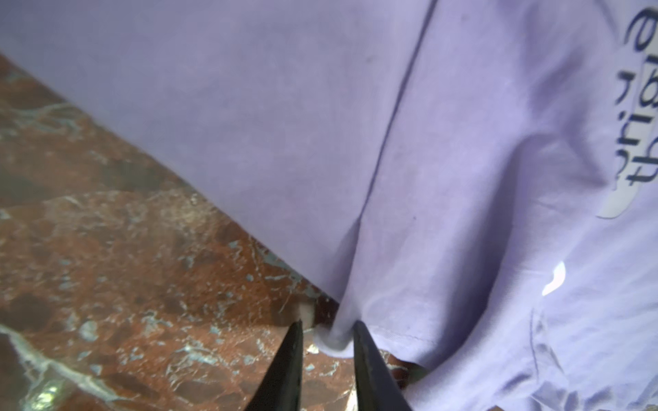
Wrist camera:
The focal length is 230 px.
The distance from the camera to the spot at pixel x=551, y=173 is 0.082 m.
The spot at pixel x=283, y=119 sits 0.069 m from the camera.
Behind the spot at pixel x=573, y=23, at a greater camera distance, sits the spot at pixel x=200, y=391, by 0.039 m.
